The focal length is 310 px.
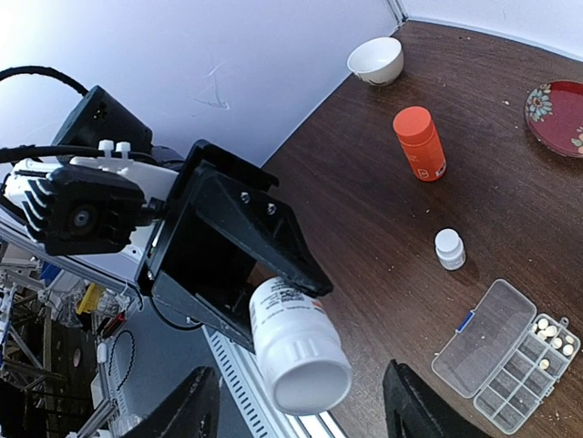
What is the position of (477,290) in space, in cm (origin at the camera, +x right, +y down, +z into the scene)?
(22.1, 9.0, 32.3)

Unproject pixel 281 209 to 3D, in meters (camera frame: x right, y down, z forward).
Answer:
(-0.009, -0.004, 0.182)

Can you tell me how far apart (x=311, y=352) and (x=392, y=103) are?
1.795 feet

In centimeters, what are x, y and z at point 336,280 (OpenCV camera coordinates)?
(5.9, 9.4, 44.4)

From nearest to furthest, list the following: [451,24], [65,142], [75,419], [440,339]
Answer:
[65,142], [440,339], [451,24], [75,419]

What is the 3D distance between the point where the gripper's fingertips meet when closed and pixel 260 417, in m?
0.396

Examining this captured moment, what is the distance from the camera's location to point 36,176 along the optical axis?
9.5 centimetres

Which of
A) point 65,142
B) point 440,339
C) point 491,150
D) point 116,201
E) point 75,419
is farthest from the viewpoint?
point 75,419

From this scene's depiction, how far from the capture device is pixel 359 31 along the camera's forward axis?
67.1 cm

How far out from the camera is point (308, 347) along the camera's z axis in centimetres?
9.4

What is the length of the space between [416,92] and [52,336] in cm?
437.5

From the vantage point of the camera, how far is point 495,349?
0.915 ft

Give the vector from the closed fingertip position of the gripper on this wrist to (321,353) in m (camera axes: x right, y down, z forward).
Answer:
(0.006, -0.011, 0.000)

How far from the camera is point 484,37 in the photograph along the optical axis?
482 mm

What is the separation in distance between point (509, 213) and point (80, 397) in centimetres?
340.0

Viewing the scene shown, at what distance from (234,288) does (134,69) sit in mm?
524

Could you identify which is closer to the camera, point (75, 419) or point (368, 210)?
point (368, 210)

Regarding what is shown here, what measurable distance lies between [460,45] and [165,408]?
27.86 inches

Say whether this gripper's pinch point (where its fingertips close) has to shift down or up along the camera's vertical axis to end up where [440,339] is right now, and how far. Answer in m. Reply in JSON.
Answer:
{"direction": "down", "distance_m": 0.094}

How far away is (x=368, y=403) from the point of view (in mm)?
331

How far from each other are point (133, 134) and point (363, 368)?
36.4 centimetres

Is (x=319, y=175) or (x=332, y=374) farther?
(x=319, y=175)

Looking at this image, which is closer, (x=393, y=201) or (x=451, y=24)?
(x=393, y=201)

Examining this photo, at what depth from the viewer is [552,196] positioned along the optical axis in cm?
30.8

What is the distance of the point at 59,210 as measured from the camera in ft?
0.311

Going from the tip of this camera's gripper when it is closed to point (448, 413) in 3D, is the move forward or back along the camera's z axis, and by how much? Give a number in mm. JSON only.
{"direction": "back", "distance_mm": 33}

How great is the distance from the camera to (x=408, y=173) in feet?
1.497
